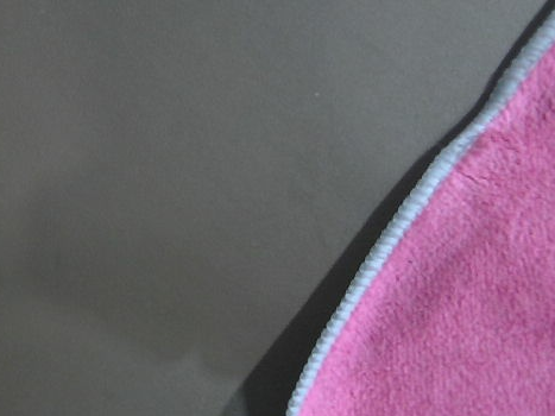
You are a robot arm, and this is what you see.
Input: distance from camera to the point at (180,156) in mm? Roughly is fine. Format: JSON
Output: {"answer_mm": 173}
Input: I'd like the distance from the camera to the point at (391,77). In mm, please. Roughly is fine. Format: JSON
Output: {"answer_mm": 174}
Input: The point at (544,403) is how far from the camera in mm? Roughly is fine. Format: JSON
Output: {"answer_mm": 169}
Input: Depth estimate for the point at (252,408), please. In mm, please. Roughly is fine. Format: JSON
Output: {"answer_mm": 178}
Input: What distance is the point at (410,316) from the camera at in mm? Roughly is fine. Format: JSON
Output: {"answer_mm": 171}
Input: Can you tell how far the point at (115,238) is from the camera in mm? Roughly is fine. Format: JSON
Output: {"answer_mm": 174}
